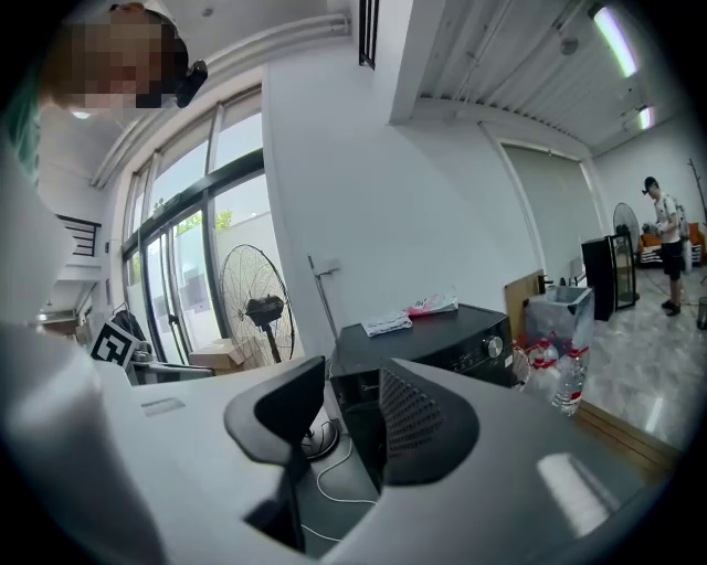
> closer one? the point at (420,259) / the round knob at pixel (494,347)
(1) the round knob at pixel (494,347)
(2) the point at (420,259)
1
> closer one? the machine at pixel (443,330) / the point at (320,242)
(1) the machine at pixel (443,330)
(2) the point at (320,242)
1
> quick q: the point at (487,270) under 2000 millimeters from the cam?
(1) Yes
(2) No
1
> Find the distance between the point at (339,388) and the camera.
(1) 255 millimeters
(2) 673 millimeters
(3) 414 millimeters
3
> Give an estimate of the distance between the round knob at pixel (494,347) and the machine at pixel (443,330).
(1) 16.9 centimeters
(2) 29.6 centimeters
1
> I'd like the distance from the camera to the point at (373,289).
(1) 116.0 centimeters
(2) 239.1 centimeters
1
